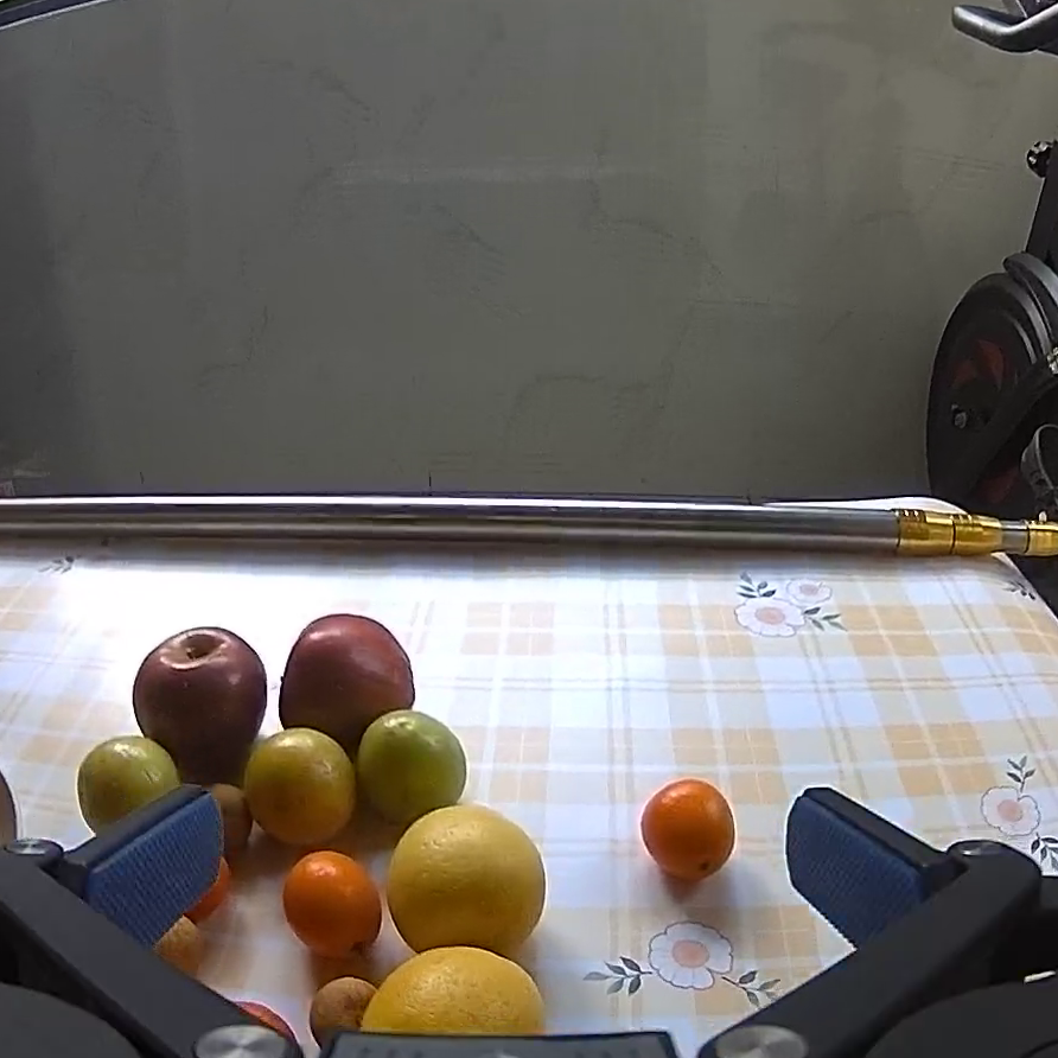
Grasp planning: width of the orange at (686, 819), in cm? Around 3.5 centimeters.
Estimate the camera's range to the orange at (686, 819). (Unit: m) Around 0.319 meters.
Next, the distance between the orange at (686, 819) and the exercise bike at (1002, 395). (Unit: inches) Around 41.9 inches.
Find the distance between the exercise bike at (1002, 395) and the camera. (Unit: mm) Around 1090 millimeters.
